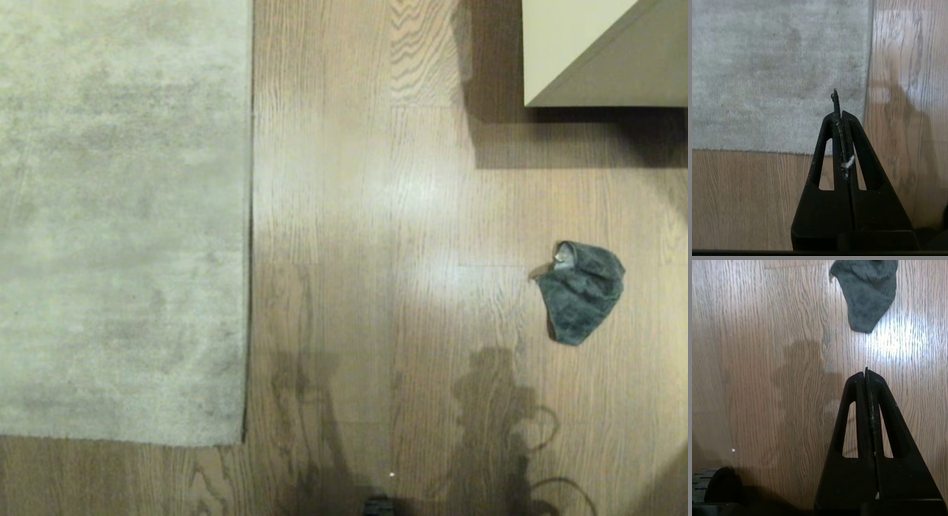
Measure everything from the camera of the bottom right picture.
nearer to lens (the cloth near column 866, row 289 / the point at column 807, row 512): the cloth near column 866, row 289
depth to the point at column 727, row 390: 572mm
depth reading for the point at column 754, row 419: 575mm
